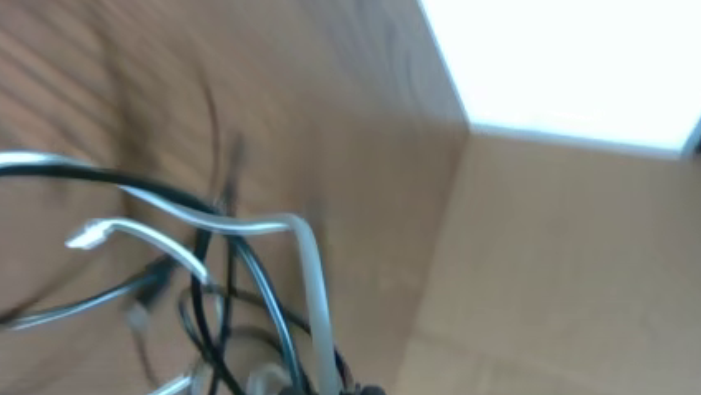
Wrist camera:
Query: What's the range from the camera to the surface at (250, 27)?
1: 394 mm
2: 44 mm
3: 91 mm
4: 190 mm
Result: 1
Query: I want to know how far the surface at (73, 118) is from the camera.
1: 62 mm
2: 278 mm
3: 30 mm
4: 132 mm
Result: 2
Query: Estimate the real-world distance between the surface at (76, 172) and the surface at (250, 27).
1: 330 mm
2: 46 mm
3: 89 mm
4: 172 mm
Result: 4
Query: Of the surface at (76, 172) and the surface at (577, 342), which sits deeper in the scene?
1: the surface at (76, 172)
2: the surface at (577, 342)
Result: 2
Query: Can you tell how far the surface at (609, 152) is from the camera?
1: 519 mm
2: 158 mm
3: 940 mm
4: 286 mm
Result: 3
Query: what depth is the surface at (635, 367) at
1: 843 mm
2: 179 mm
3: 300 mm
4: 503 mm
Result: 1
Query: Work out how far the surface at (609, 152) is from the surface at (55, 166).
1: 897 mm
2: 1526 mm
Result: 1
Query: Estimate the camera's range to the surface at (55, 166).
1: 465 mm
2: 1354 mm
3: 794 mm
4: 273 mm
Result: 4
